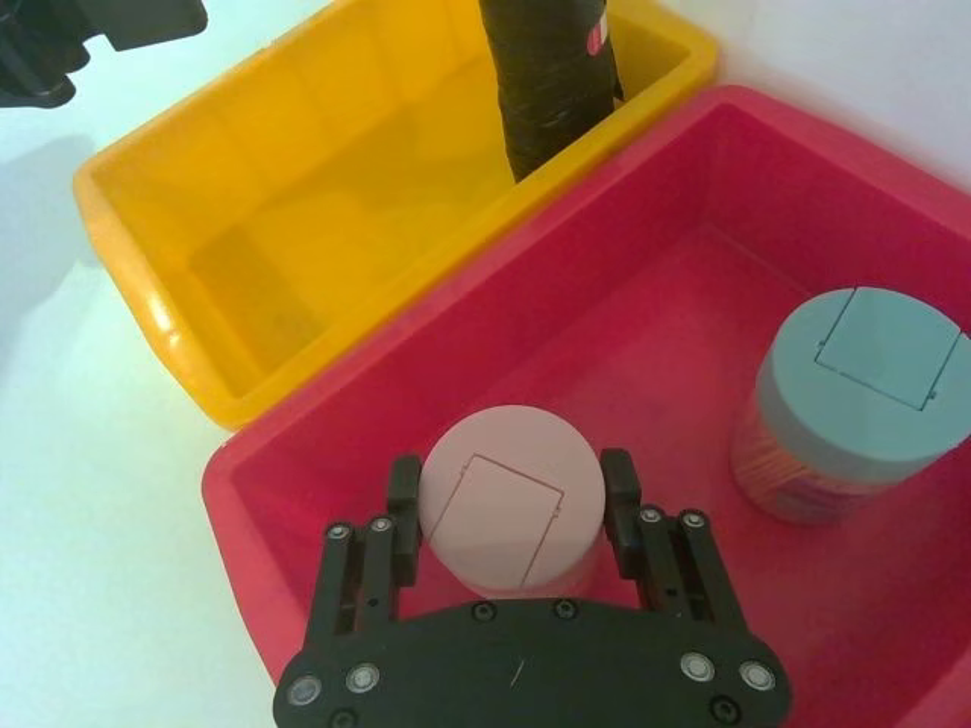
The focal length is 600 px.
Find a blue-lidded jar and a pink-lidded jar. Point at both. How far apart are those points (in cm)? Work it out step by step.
Blue-lidded jar: at (857, 381), depth ≈ 14.7 cm
Pink-lidded jar: at (501, 531), depth ≈ 15.6 cm
Gap across the image ≈ 9.7 cm
Depth gap = 15.6 - 14.7 = 0.9 cm
Straight-line distance = √(gap across the image² + depth gap²) = √(9.7² + 0.9²) = 9.7 cm
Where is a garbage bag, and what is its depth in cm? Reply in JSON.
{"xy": [554, 78], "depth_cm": 21.8}
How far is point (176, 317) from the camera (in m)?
0.22
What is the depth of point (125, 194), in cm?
28.1
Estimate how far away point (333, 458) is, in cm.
21.6
